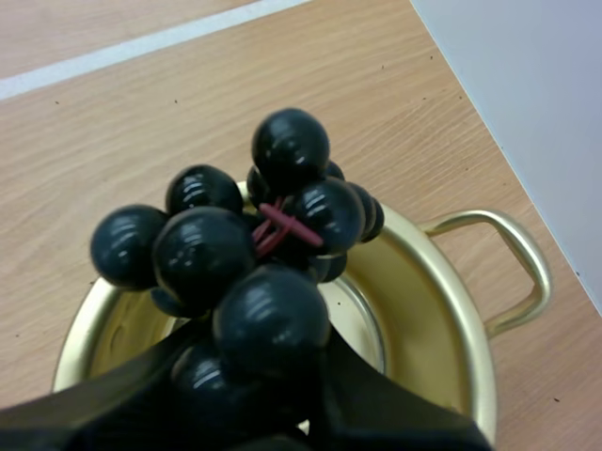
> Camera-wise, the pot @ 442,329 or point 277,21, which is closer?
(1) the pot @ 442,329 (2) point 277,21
1
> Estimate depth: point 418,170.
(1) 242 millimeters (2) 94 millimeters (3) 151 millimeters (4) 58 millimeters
1
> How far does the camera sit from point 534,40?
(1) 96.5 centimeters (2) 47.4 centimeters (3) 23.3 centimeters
3
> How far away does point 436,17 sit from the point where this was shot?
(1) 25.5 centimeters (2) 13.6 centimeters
1
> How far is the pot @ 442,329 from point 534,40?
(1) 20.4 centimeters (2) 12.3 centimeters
1
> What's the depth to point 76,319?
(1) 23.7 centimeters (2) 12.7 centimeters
2
